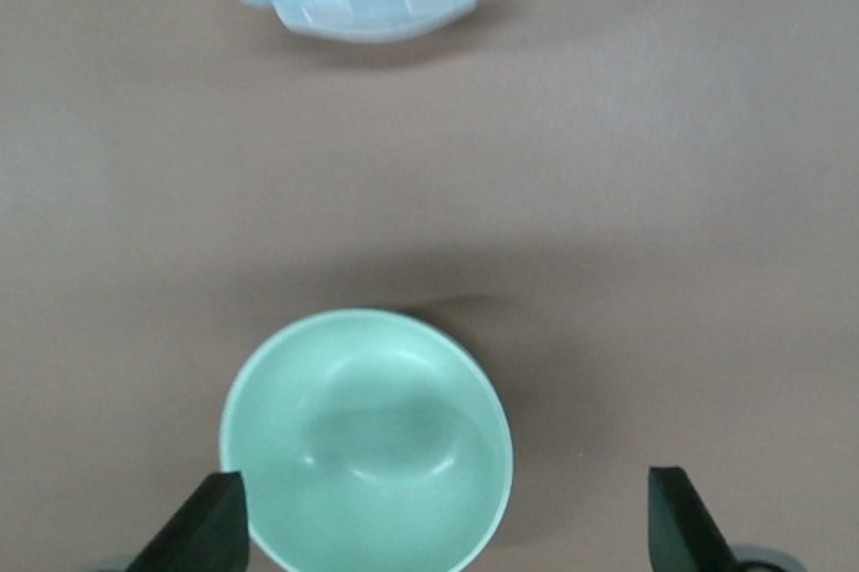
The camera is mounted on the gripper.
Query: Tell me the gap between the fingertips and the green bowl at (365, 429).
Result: About 0.199 meters
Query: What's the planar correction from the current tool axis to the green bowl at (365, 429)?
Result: 0.053 meters left, 0.062 meters down
